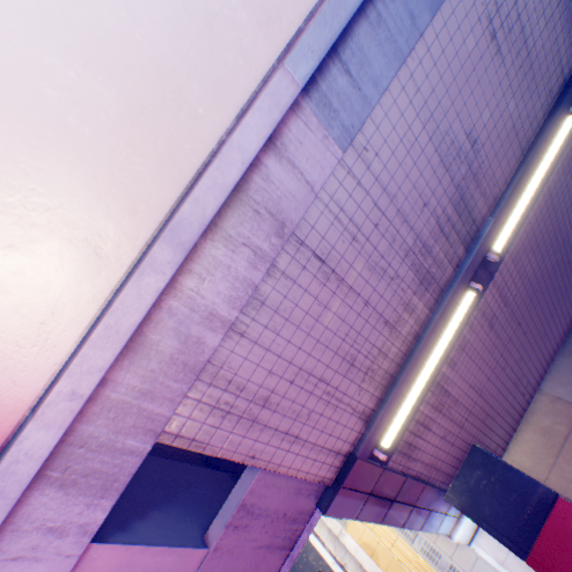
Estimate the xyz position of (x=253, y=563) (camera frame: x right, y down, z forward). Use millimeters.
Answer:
(-308, 2656, 3496)

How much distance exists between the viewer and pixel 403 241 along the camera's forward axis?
11.4ft

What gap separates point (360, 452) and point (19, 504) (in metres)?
2.86

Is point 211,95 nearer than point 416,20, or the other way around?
point 211,95

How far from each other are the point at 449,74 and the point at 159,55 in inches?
100

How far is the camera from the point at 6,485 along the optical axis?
2.04 meters

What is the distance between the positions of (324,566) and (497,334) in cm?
645

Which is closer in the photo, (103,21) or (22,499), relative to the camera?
(103,21)

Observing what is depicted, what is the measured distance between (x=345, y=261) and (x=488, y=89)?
2.35 metres

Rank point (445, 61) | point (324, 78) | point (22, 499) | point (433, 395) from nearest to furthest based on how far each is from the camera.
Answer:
point (22, 499)
point (324, 78)
point (445, 61)
point (433, 395)

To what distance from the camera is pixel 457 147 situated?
358cm

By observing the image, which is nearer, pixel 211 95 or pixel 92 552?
pixel 211 95

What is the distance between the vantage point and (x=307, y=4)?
2390 millimetres

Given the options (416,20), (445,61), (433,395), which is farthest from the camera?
(433,395)

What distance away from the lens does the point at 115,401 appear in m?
2.33

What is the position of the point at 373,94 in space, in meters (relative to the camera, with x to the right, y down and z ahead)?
(0.67, -1.46, 2.83)

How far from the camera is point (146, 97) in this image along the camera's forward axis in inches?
80.3

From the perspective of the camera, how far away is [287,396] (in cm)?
314

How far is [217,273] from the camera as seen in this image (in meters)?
2.49

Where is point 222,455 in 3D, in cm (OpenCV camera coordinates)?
(-49, 134, 292)

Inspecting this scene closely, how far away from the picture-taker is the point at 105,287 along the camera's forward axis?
84.9 inches

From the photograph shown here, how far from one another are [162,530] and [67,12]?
11.4 feet

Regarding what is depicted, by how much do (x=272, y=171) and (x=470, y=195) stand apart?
98.5 inches
